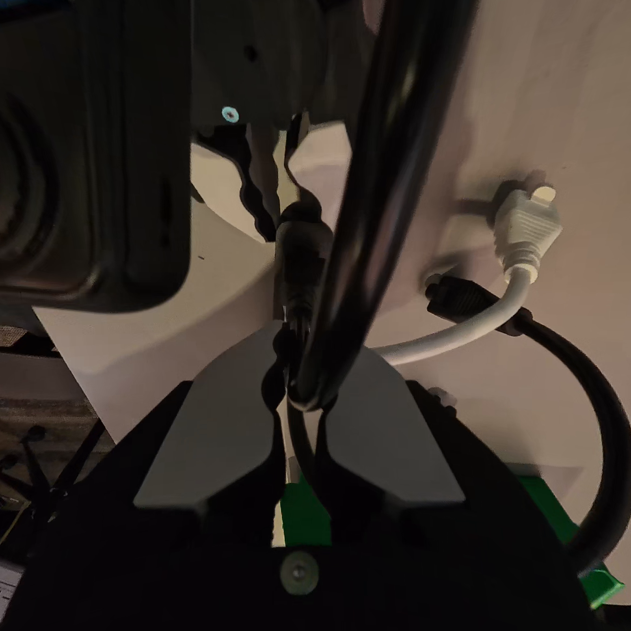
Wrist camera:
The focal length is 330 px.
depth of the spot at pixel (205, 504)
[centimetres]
Close to 6.0 centimeters.
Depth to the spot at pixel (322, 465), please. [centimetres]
The camera is 7.0 centimeters from the spot at pixel (322, 465).
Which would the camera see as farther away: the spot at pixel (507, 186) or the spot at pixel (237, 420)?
The spot at pixel (507, 186), I'd say.
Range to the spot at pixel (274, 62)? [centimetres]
Depth: 10.0 centimeters.
